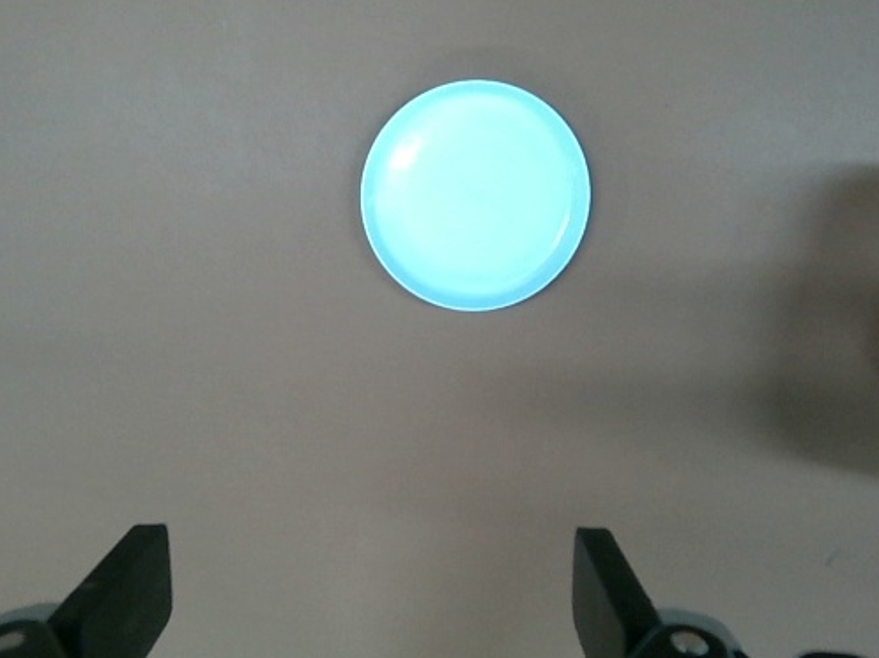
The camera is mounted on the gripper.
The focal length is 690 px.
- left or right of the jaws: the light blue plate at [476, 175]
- Right
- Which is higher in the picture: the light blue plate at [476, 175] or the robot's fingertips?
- The light blue plate at [476, 175]
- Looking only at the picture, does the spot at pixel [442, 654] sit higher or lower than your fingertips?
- Lower
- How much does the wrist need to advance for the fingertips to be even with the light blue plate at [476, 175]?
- ~41.4 cm
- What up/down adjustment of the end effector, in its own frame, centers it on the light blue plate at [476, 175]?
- 13.4 cm up
